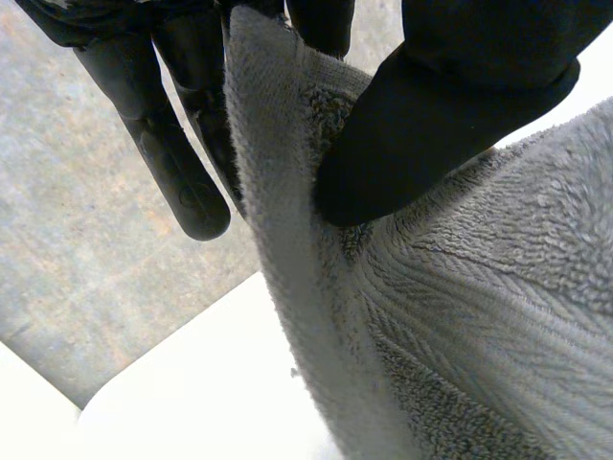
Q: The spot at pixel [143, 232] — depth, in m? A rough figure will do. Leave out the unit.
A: 0.54
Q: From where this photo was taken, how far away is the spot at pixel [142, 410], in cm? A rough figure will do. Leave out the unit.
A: 47
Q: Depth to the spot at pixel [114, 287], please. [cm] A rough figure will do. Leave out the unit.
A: 54
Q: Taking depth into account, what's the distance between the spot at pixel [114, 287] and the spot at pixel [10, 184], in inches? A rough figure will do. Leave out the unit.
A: 7
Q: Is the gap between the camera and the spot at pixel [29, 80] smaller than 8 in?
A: No
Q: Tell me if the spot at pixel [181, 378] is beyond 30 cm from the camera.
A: Yes
